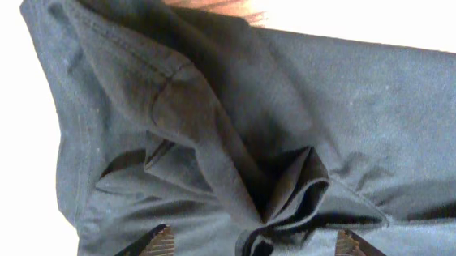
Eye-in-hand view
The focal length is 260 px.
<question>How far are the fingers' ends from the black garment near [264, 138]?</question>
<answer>It measures 9.7 cm.</answer>
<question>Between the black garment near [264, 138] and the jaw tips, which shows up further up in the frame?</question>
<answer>In the frame, the black garment near [264, 138] appears further up.</answer>
